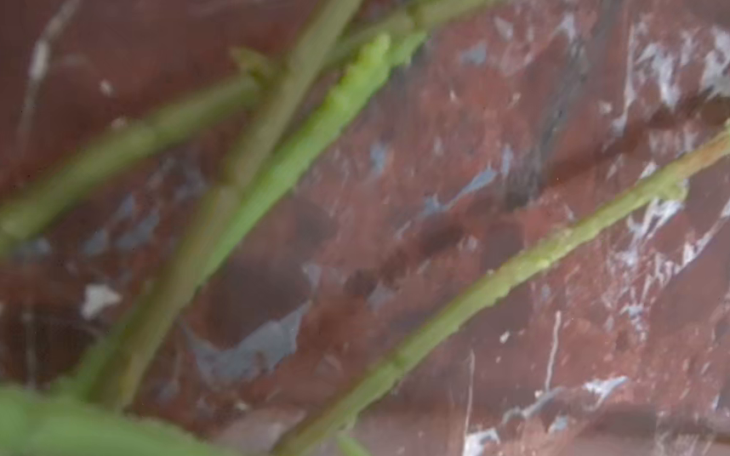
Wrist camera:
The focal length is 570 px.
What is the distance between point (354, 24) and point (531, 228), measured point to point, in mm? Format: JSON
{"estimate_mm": 60}
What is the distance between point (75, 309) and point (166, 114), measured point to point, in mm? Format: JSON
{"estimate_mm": 26}
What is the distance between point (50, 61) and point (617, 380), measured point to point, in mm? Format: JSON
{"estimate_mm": 156}
